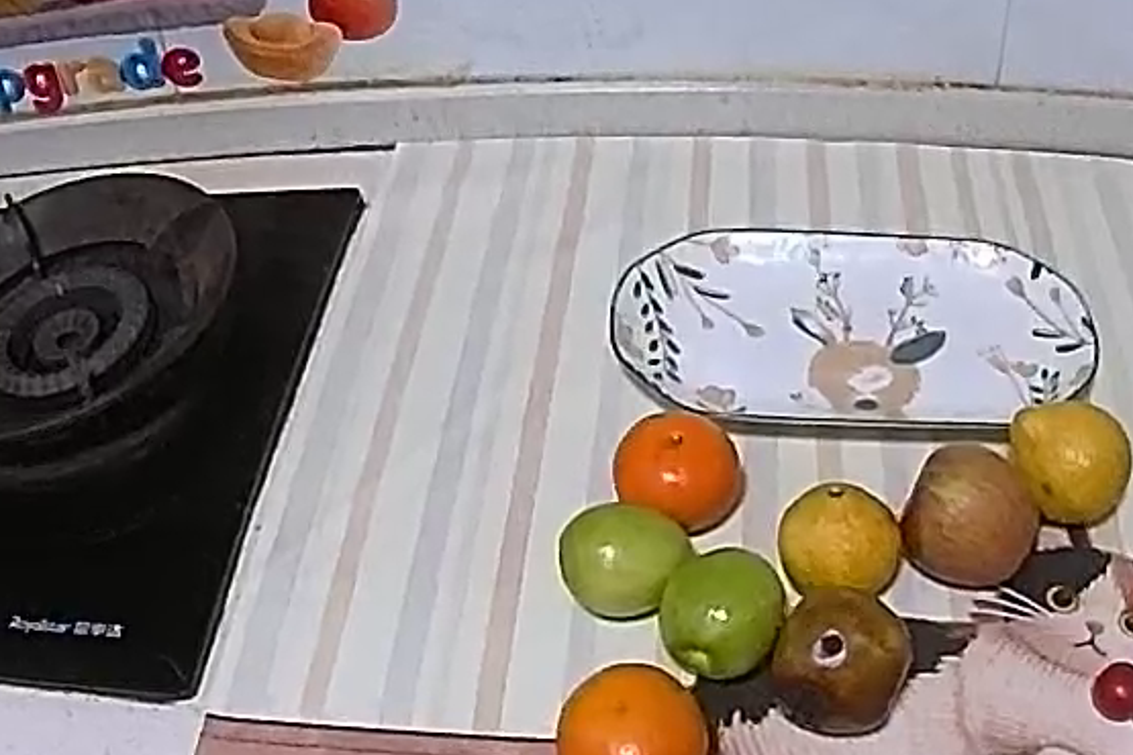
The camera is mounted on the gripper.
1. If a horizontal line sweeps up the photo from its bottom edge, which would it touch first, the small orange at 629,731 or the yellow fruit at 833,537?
The small orange.
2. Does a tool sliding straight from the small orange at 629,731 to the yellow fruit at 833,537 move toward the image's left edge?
No.
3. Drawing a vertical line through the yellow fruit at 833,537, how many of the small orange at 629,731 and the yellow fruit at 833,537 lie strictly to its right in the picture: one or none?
None.
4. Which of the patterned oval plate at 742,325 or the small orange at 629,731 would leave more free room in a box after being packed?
The small orange.
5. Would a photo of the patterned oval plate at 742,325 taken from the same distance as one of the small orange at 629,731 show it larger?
Yes.
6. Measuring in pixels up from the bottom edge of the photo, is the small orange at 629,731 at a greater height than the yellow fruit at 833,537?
No.
